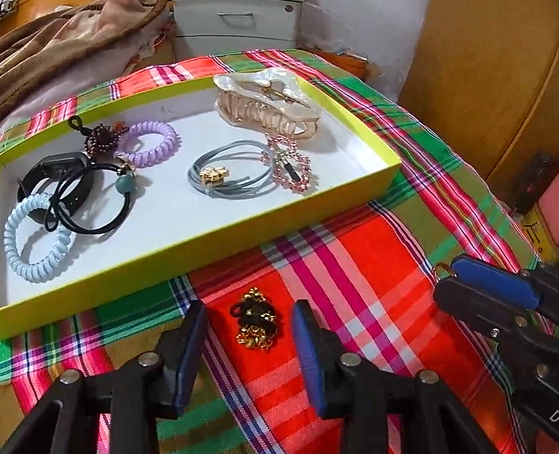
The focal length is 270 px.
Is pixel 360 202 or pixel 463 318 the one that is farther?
pixel 360 202

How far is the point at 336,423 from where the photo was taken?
0.319 ft

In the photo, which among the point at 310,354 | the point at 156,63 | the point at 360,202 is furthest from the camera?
the point at 156,63

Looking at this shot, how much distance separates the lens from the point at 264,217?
0.408ft

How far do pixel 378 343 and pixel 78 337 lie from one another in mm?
152

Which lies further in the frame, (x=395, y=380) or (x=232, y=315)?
(x=232, y=315)

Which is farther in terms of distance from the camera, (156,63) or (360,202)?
(156,63)

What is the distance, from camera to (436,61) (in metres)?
0.852

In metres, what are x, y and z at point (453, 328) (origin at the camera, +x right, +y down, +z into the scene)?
(0.110, 0.060, 0.134)

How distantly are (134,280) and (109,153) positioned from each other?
4.32 inches

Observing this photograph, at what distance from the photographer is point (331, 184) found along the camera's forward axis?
0.183 metres

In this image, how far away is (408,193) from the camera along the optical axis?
0.640 ft

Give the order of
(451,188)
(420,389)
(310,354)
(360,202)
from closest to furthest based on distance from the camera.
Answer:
(420,389) < (310,354) < (360,202) < (451,188)

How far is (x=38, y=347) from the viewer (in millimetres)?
87

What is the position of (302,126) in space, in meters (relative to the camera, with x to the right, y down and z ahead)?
(0.018, -0.075, 0.194)

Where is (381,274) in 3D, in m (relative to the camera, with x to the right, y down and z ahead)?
(0.060, 0.027, 0.149)

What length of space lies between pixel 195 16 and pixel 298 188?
0.797m

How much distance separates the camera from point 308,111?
0.589 feet

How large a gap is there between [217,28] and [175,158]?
0.744 metres

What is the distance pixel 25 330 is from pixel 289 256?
0.154 metres

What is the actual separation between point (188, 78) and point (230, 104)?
0.370ft

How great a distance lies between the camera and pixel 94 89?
237 millimetres

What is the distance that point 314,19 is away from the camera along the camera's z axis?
849 mm
